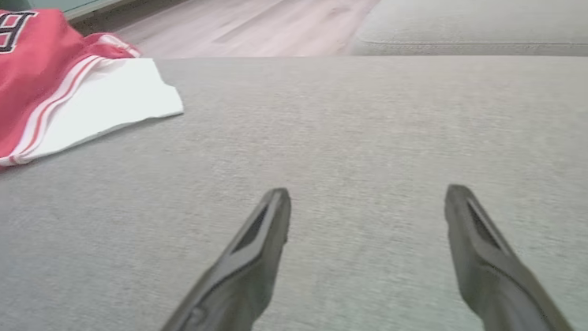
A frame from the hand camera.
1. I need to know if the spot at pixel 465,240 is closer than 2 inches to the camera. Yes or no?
no
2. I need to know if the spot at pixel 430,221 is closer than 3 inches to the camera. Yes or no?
no
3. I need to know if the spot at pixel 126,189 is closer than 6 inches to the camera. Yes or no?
no
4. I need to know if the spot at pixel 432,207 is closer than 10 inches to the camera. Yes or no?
yes
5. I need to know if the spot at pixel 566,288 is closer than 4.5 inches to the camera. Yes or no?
no
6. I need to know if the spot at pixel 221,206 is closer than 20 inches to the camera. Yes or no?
yes
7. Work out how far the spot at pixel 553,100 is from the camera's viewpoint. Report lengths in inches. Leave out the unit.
10.1
